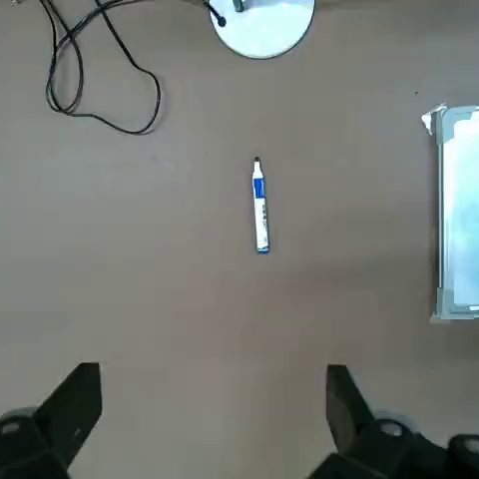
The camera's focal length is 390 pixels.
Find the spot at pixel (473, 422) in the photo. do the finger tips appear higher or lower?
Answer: higher
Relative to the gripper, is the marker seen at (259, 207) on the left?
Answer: no
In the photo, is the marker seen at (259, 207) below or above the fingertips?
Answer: above
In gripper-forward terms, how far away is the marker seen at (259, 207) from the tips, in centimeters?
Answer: ~40.3 cm
